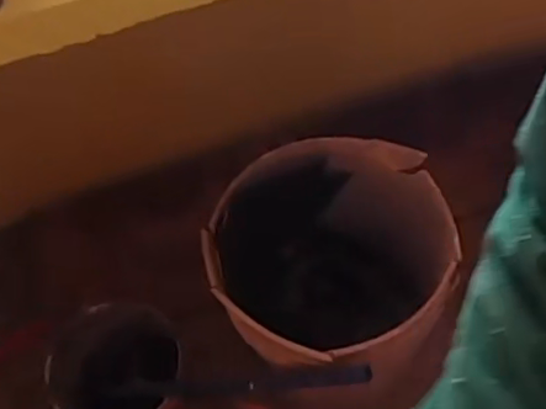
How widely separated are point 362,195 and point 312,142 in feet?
0.383

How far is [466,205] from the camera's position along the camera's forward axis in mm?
1270

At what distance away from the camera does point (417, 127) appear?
1.329 m

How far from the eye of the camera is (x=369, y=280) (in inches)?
42.43

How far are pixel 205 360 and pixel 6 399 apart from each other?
356 mm

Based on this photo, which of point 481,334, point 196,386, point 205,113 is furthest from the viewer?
point 205,113

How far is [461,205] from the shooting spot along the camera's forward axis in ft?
4.164

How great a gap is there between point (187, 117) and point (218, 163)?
115 mm

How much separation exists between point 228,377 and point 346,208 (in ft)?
0.981

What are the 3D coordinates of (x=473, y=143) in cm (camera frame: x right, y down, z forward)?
(35.5, -10.8, 123.4)

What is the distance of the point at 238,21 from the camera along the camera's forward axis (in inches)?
48.94

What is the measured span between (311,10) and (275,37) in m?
0.095

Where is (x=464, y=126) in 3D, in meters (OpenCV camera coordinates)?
(0.342, -0.140, 1.251)

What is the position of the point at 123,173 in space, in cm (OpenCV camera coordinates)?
(-29.2, -6.2, 140.3)

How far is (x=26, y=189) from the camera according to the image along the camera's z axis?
135.8 centimetres

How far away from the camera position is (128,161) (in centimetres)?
140.5

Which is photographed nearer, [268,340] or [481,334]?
[481,334]

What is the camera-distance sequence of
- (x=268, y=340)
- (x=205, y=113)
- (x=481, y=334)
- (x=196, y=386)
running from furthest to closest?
(x=205, y=113) > (x=196, y=386) > (x=268, y=340) > (x=481, y=334)

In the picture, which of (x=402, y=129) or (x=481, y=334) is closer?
(x=481, y=334)

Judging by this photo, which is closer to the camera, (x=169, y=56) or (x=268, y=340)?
(x=268, y=340)

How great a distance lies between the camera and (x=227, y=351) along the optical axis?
1076mm

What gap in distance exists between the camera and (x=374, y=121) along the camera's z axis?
1.325 m

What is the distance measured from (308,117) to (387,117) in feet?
0.495
